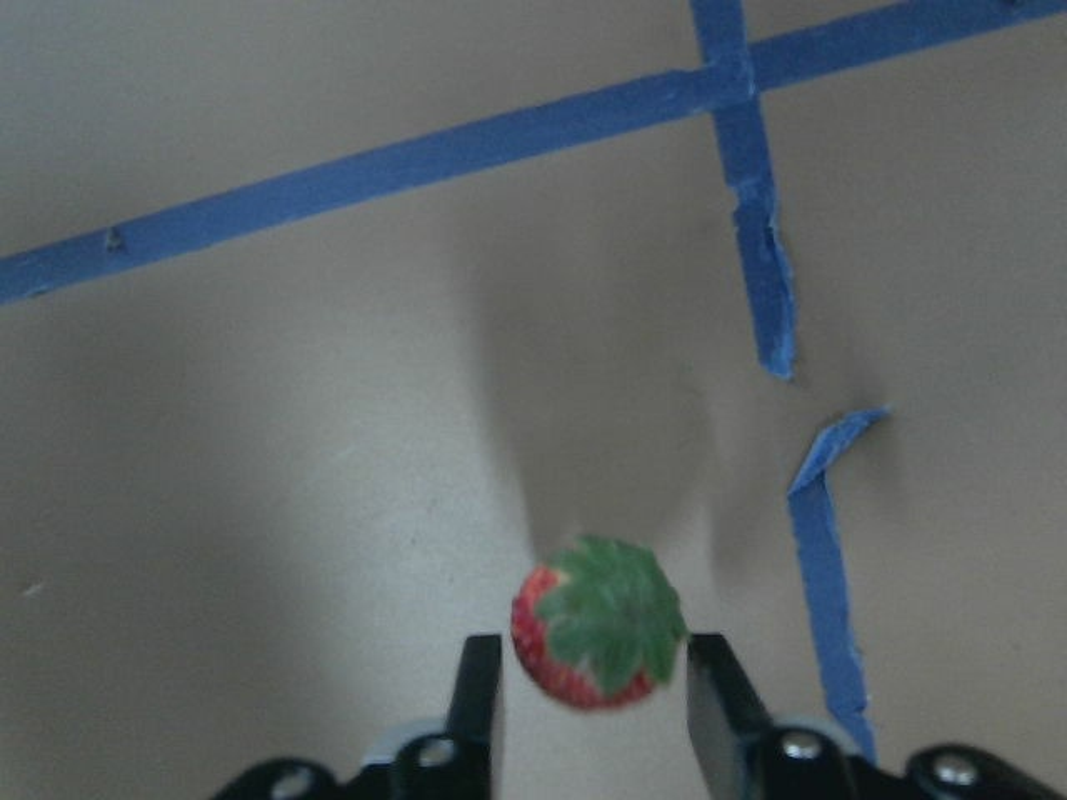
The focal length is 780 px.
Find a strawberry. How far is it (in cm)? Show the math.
Pixel: (597, 625)
Edge pixels: (551, 556), (644, 695)
Size in pixels = sqrt((644 - 551)^2 + (695 - 556)^2) = 167 px
Actual size: about 3.2 cm
Depth = focal length * actual size / size in pixels = 780 * 3.2 / 167 = 14.9 cm
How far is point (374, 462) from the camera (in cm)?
18.0
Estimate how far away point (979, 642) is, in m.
0.181
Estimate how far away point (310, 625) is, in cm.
19.1
